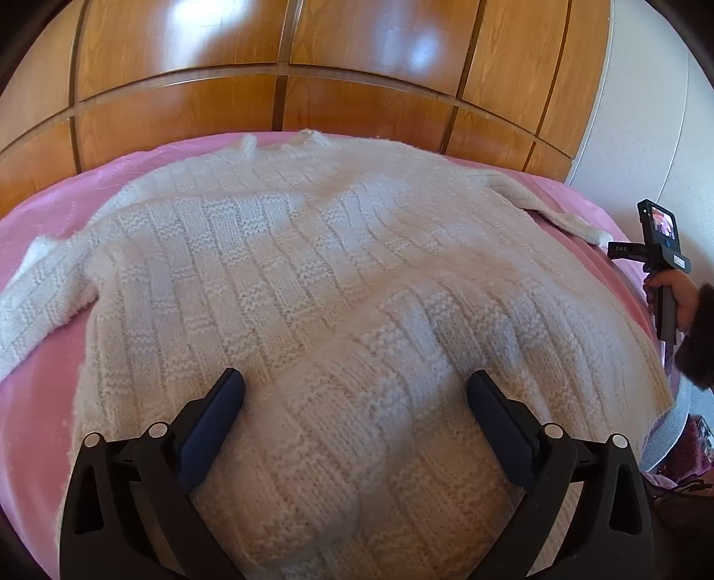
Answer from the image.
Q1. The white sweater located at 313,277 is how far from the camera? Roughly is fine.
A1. 16 centimeters.

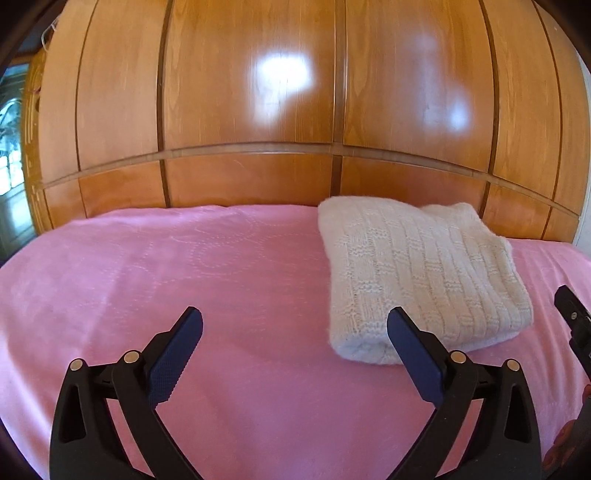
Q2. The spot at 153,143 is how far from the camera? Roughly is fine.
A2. 41 centimeters.

